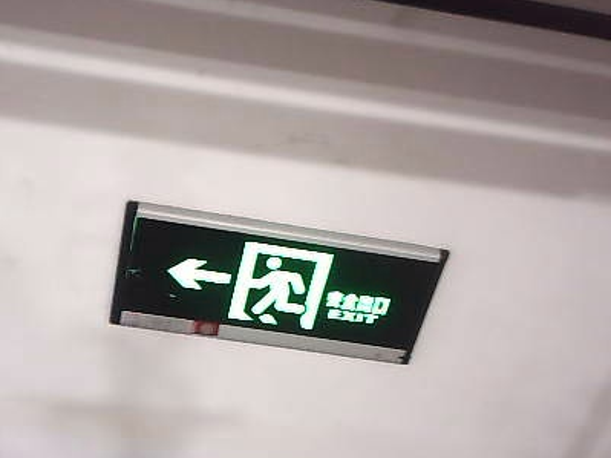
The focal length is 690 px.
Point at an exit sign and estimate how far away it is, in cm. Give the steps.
Location: (199, 273)
Edge pixels: (120, 262), (426, 307)
Span in the image = √((426 - 120)² + (307 - 262)²) = 309 px
True span ≈ 37.8 cm
Depth = focal length × true span / span in the image = 690 × 37.8 / 309 = 84.4 cm
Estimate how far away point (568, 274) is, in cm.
84.8
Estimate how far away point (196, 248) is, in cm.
81.0
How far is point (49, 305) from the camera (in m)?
0.848
